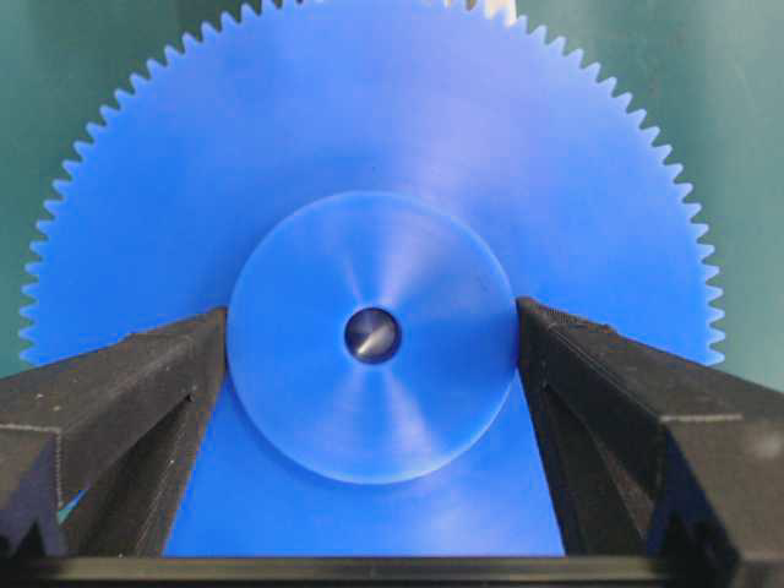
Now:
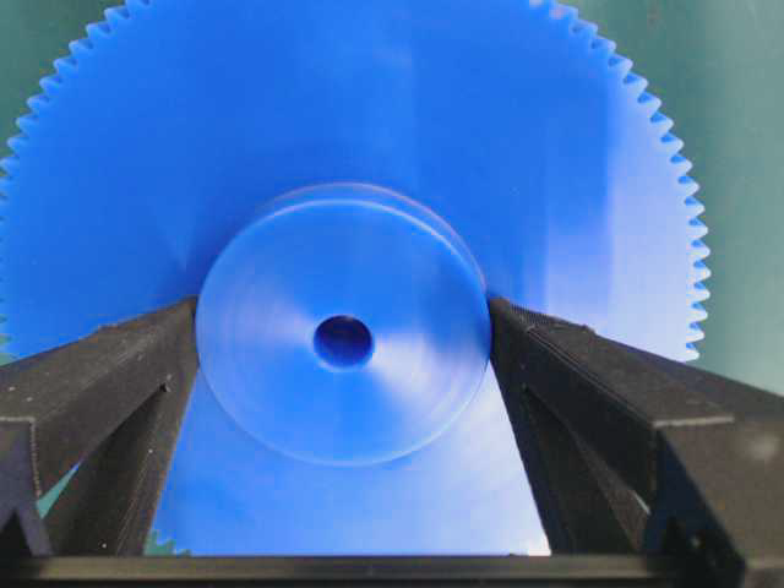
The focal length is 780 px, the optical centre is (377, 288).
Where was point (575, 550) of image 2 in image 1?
on the gripper
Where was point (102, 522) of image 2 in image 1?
on the gripper
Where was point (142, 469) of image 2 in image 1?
on the gripper
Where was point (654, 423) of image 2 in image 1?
on the gripper
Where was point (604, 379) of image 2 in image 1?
on the gripper
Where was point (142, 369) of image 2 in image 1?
on the gripper
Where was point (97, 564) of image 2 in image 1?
on the gripper
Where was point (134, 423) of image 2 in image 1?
on the gripper
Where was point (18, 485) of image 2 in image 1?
on the gripper
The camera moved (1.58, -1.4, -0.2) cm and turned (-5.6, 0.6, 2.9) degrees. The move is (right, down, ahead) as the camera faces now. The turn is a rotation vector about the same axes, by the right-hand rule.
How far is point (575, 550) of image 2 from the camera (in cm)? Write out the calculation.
Same point in image 1: it moves with the camera, so can't triangulate
Depth by eye ≈ 12.0 cm
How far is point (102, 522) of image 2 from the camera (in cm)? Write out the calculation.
Same point in image 1: it moves with the camera, so can't triangulate
Depth by eye ≈ 12.6 cm
